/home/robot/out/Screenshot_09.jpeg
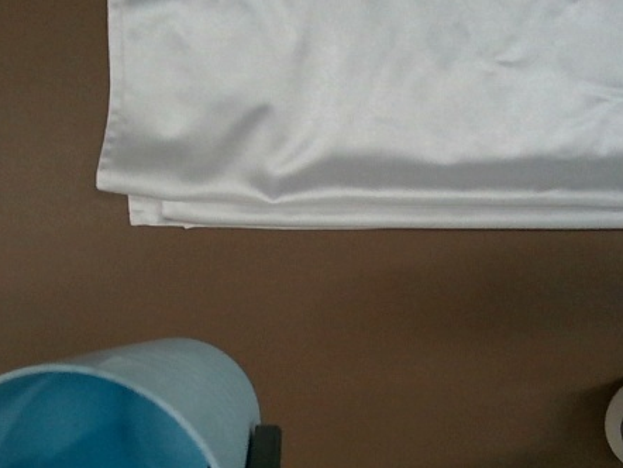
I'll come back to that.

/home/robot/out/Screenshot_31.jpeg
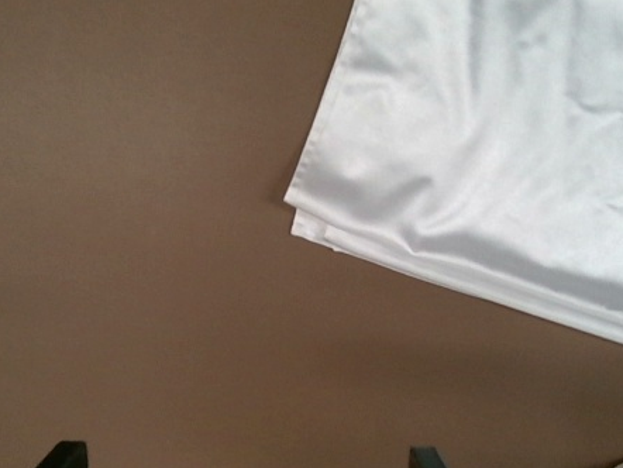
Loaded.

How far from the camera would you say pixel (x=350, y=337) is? 22.2 inches.
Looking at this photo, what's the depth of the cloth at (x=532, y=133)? 21.8 inches.
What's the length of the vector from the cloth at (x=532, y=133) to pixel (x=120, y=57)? 16.1 inches.
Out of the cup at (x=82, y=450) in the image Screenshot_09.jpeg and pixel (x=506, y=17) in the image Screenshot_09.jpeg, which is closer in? The cup at (x=82, y=450) in the image Screenshot_09.jpeg.
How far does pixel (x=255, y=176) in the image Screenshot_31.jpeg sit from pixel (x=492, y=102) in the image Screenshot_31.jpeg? 9.6 inches.
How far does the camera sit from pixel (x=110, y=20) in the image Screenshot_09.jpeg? 17.0 inches.
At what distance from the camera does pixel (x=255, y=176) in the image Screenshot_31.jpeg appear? 21.5 inches.
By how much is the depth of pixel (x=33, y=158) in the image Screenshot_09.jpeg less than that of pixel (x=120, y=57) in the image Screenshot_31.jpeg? 3.5 inches.
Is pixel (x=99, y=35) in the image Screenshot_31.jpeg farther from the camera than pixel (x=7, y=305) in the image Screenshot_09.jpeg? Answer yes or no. Yes.
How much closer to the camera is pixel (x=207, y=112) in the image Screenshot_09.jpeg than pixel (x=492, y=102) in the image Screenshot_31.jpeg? 4.5 inches.
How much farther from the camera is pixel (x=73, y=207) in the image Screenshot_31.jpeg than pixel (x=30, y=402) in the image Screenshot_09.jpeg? 15.2 inches.
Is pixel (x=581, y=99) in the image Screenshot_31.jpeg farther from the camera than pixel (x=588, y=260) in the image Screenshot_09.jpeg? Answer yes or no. Yes.
